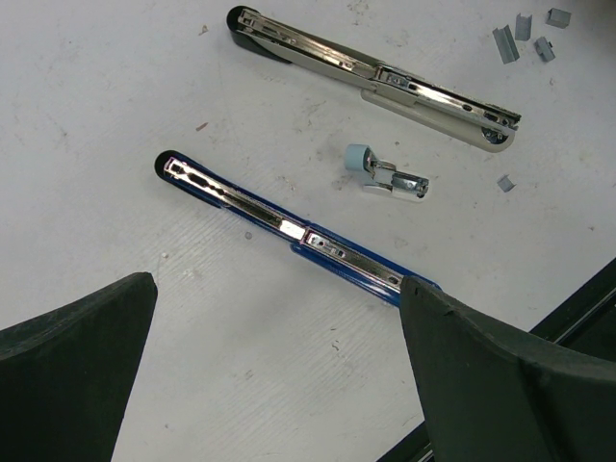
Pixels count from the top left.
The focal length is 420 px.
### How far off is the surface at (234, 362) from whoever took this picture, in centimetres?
Around 38 cm.

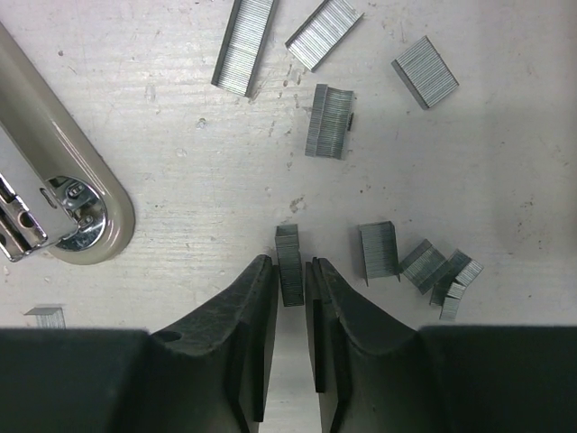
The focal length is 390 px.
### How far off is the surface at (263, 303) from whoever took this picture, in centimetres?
Around 12 cm.

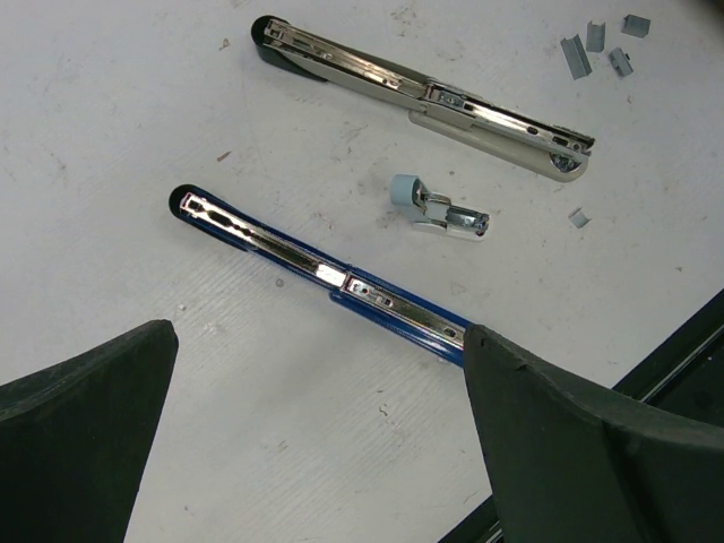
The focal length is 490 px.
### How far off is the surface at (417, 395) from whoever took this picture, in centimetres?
Around 39 cm.

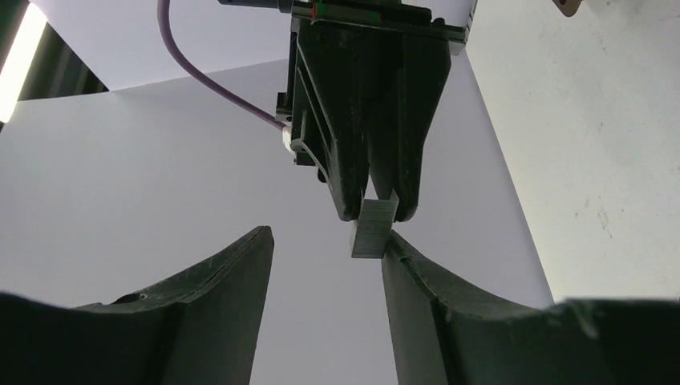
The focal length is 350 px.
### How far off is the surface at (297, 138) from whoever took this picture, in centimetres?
Around 22 cm.

